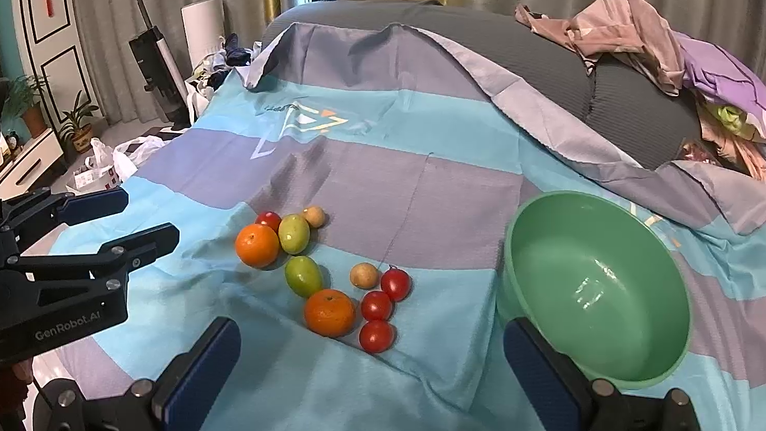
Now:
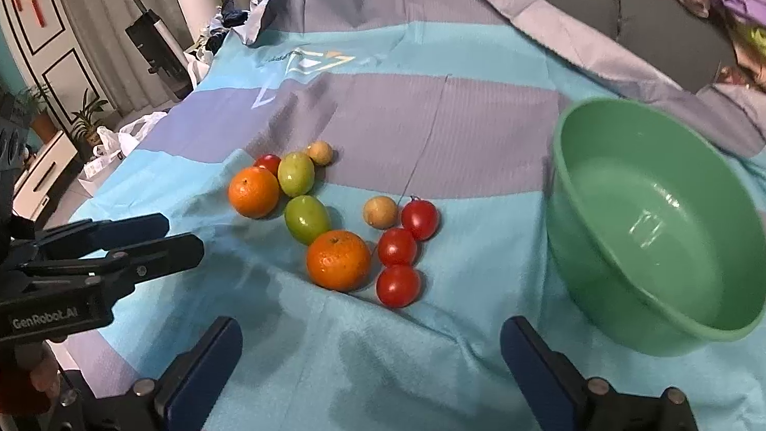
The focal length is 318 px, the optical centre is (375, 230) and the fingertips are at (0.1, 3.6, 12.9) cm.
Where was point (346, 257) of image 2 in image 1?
[338, 312]
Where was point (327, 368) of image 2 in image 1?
[320, 396]
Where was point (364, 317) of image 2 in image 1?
[350, 358]
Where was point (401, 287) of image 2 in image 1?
[379, 338]
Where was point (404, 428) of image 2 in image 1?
out of view
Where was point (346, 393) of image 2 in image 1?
[336, 415]
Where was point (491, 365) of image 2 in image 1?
[445, 399]
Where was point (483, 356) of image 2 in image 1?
[440, 392]
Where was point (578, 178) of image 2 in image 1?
[528, 255]
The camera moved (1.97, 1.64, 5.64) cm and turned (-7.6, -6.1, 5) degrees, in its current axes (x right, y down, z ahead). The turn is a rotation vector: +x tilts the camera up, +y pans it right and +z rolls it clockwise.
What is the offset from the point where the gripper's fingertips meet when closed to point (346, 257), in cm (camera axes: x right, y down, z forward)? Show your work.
In image 1: (338, 312)
Lens distortion: small
With the camera's turn undone = (338, 312) rotated by (7.6, 6.1, -5) degrees = (378, 269)
Shift in x = 378 - 346 = 32 px
Pixels from centre = 378 - 375 = 3 px
Depth = (focal length * move right - pixels from centre * move ahead) / shift = (318 * 1.97 - 3 * 5.64) / 32 = (626.46 - 16.92) / 32 = 609.54 / 32 = 19.0 cm
Right of the camera = (x - centre x) * depth / focal length = (346 - 375) * 19.0 / 318 = -1.7 cm
Down from the camera = (y - centre y) * depth / focal length = (257 - 230) * 19.0 / 318 = 1.6 cm
Offset = (right, down, depth) - fingertips = (-1.7, 1.6, 19.0) - (0.1, 3.6, 12.9) = (-1.8, -2.0, 6.1) cm
Would closing now pinch that exact spot? no
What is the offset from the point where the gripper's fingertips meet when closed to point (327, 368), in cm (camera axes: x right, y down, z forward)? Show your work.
In image 1: (320, 396)
Lens distortion: significant, but it mostly cancels in the depth
With the camera's turn undone = (320, 396) rotated by (7.6, 6.1, -5) degrees = (368, 347)
Shift in x = 368 - 327 = 41 px
Pixels from centre = 368 - 375 = -7 px
Depth = (focal length * move right - pixels from centre * move ahead) / shift = (318 * 1.97 - (-7) * 5.64) / 41 = (626.46 - (-39.48)) / 41 = 665.94 / 41 = 16.2 cm
Right of the camera: about -2.7 cm
Down from the camera: about 7.6 cm
Offset = (right, down, depth) - fingertips = (-2.7, 7.6, 16.2) - (0.1, 3.6, 12.9) = (-2.8, 4.0, 3.3) cm
Would closing now pinch that exact spot? no
